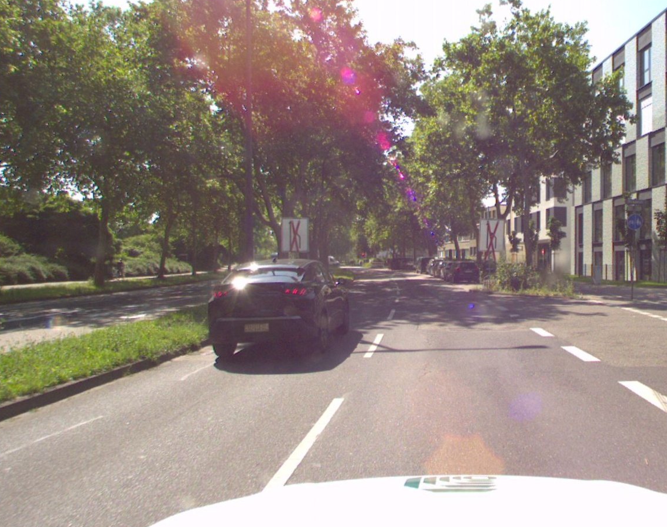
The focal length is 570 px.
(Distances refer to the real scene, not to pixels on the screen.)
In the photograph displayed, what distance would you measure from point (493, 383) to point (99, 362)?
18.0 ft

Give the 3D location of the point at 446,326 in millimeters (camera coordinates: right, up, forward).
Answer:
(2810, -1512, 13445)

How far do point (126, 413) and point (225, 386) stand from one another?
1498mm

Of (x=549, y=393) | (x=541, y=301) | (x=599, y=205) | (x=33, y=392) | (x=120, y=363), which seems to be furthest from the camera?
(x=599, y=205)

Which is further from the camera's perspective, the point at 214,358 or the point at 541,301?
the point at 541,301

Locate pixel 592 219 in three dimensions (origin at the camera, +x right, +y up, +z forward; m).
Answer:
(22.60, 3.78, 45.81)

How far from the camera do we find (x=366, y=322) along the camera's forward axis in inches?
582

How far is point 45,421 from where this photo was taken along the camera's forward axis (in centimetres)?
640

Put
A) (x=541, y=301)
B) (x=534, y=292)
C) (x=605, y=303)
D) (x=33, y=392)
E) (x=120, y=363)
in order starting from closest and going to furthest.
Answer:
(x=33, y=392), (x=120, y=363), (x=605, y=303), (x=541, y=301), (x=534, y=292)

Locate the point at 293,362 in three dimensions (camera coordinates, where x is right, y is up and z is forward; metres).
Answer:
(-0.53, -1.54, 9.22)

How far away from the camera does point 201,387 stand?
7.73m

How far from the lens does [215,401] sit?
6773mm

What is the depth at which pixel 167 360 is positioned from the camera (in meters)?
10.3

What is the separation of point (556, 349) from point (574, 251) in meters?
45.2

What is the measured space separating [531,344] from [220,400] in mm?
5782

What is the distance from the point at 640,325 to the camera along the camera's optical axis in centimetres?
1204

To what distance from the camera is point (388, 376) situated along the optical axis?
25.5 ft

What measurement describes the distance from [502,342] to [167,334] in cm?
622

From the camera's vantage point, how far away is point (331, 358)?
9374 millimetres

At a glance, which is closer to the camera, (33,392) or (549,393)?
(549,393)

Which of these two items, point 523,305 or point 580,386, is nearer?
point 580,386

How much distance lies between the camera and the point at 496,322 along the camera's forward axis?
45.2ft

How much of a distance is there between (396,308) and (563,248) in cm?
4347
